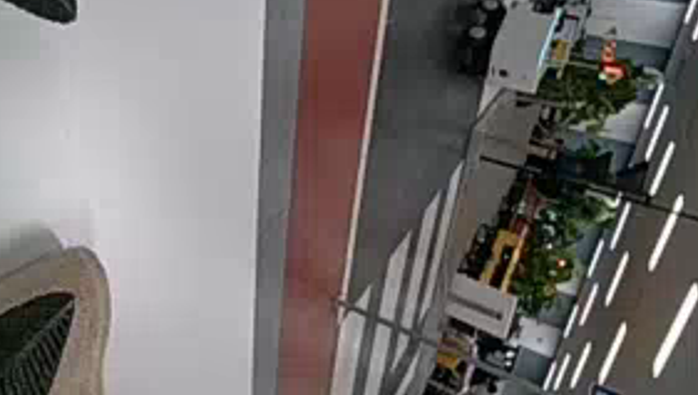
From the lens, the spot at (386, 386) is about 21ft away.
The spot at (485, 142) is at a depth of 24ft.
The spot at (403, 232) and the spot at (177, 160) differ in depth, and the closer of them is the spot at (177, 160).
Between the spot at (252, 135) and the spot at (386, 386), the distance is 21ft.
